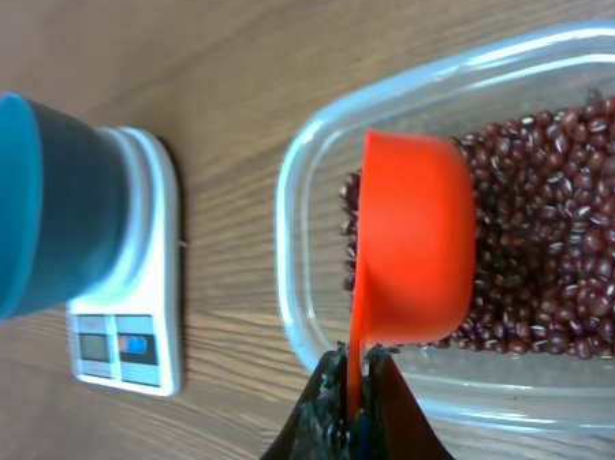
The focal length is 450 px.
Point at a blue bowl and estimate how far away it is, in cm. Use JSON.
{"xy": [45, 201], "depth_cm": 27.4}
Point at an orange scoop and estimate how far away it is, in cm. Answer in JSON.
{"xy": [416, 243], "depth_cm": 10.8}
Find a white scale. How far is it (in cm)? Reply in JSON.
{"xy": [123, 315], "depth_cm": 35.9}
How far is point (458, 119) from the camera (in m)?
0.18
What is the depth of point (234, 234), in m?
0.32
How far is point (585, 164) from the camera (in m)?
0.16
